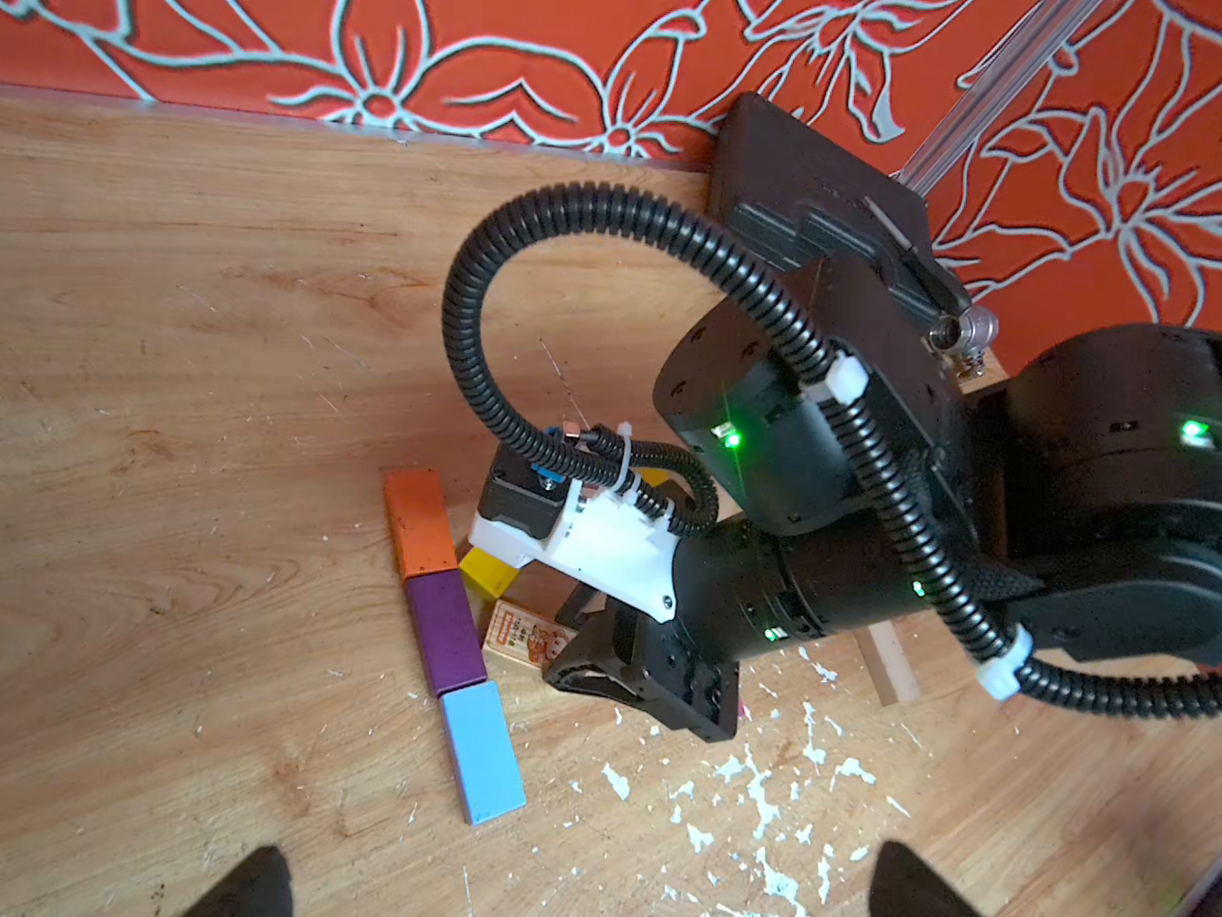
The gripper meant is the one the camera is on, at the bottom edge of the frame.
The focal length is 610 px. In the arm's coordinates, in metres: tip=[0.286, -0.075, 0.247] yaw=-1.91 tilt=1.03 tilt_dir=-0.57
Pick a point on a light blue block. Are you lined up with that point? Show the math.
Light blue block: pixel (488, 771)
Where the gripper would land, going straight down: (405, 890)
Offset right in the picture ≈ 0.033 m
Offset up in the picture ≈ 0.048 m
Picture right, in the arm's axes = (cos(yaw), sin(yaw)) = (cos(-1.91), sin(-1.91)) = (-0.333, -0.943)
Picture up, in the arm's axes = (-sin(yaw), cos(yaw)) = (0.943, -0.333)
Move = offset right × picture right + offset up × picture up = 0.033 × (-0.333, -0.943) + 0.048 × (0.943, -0.333) = (0.034, -0.047) m
Target = tip + move = (0.286, -0.075) + (0.034, -0.047) = (0.320, -0.122) m
Length of the move = √(0.034² + (-0.047)²) = 0.058 m
Lined up (within 0.02 m)? 0.058 ≥ 0.02, so no
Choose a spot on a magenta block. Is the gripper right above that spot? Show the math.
Magenta block: pixel (445, 627)
Where the gripper would land, going straight down: (405, 890)
Offset right in the picture ≈ 0.004 m
Offset up in the picture ≈ 0.115 m
Picture right, in the arm's axes = (cos(yaw), sin(yaw)) = (cos(-1.91), sin(-1.91)) = (-0.333, -0.943)
Picture up, in the arm's axes = (-sin(yaw), cos(yaw)) = (0.943, -0.333)
Move = offset right × picture right + offset up × picture up = 0.004 × (-0.333, -0.943) + 0.115 × (0.943, -0.333) = (0.107, -0.042) m
Target = tip + move = (0.286, -0.075) + (0.107, -0.042) = (0.393, -0.117) m
Length of the move = √(0.107² + (-0.042)²) = 0.115 m
Lined up (within 0.02 m)? 0.115 ≥ 0.02, so no
